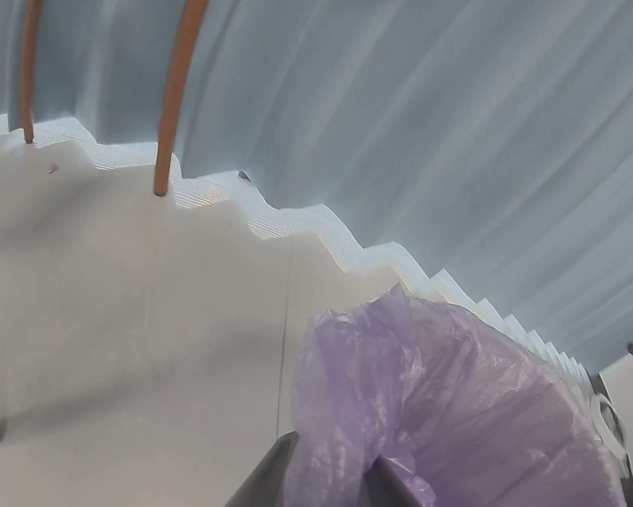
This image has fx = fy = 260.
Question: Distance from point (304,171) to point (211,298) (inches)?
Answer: About 11.3 inches.

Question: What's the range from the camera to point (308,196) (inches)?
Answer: The depth is 21.1 inches.

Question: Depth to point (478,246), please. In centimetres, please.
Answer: 60.9 centimetres.

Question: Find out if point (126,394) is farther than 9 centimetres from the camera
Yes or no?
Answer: yes

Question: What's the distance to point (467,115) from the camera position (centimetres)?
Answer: Depth: 42.4 centimetres.

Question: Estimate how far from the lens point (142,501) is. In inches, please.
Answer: I'd estimate 5.6 inches.

